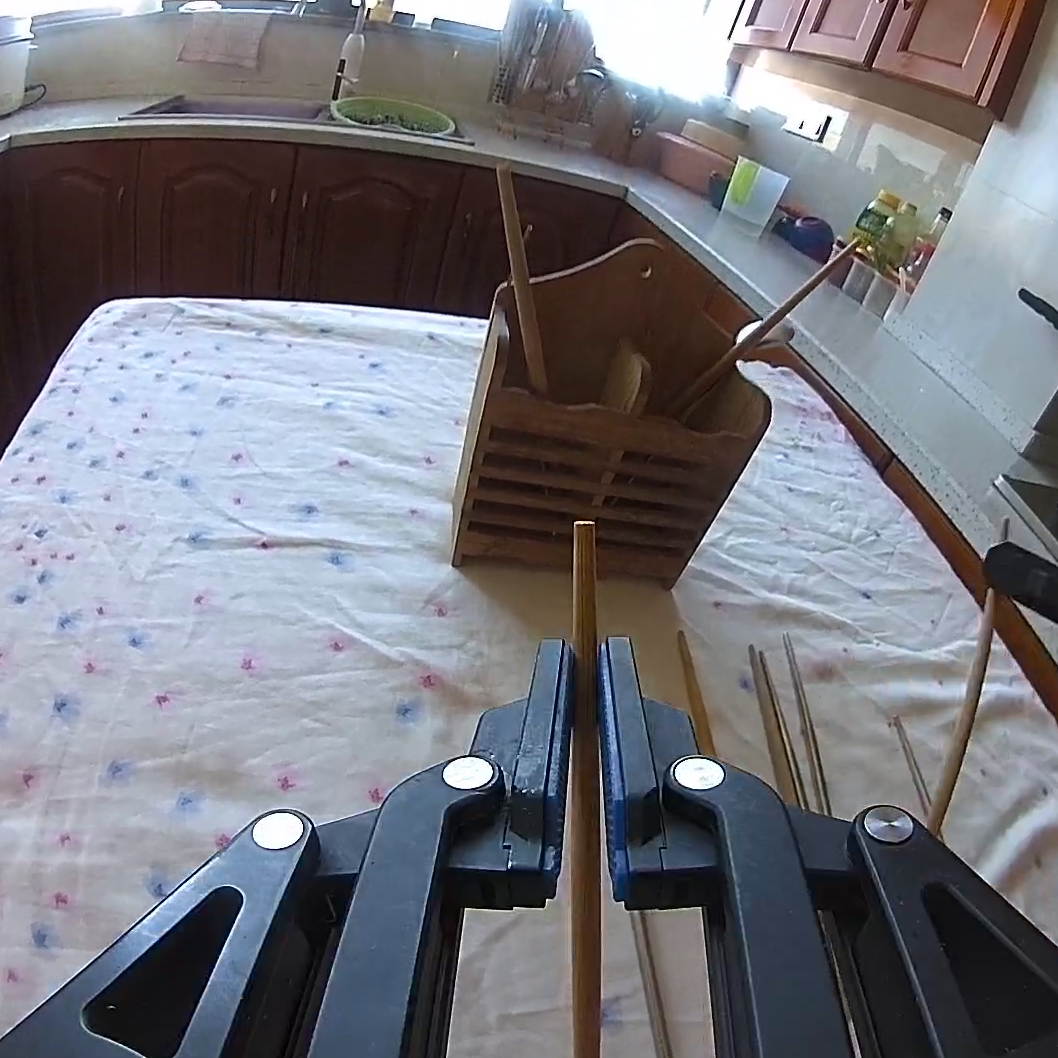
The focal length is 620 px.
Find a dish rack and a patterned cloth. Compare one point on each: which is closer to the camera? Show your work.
Dish rack: pixel (559, 459), depth ≈ 30.6 cm
Patterned cloth: pixel (198, 612), depth ≈ 25.9 cm
Compare the depths: 25.9 < 30.6
Closer to the camera: patterned cloth
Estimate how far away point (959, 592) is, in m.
0.49
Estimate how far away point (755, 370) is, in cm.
69.5
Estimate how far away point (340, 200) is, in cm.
109.3
